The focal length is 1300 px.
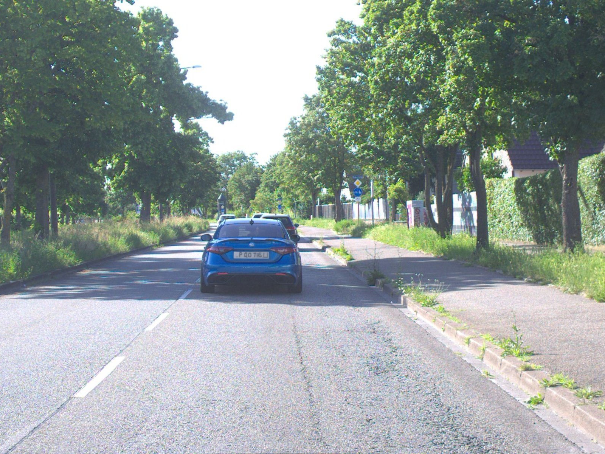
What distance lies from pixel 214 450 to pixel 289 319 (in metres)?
10.8

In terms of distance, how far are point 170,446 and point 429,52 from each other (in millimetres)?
19062

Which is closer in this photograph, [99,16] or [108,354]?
[108,354]

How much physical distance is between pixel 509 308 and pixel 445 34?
27.8 feet

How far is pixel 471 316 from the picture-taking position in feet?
58.9

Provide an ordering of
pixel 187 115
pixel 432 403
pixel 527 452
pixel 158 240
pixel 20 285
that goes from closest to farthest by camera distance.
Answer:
pixel 527 452
pixel 432 403
pixel 20 285
pixel 158 240
pixel 187 115

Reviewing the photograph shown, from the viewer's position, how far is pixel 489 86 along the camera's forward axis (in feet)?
90.2

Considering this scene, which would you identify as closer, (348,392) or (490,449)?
(490,449)

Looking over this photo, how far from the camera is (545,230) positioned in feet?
138

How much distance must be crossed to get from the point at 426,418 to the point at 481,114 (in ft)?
69.6

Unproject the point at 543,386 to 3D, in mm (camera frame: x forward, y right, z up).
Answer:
(10935, 2032, -1333)

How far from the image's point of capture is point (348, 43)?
4326cm

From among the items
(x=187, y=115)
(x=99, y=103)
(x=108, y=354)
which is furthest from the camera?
(x=187, y=115)

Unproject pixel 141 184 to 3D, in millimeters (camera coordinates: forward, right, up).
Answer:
(76694, -9566, 2519)

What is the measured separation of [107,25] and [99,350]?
55.5 ft

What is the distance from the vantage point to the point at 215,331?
56.5ft

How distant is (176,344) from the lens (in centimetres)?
1554

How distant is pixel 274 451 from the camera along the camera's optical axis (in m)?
8.53

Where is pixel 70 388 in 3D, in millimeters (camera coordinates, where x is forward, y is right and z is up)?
(11652, -2091, -1443)

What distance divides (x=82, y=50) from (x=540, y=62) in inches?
687

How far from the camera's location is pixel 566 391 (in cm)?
1038

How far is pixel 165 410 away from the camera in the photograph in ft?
34.0

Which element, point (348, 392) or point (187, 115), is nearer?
point (348, 392)
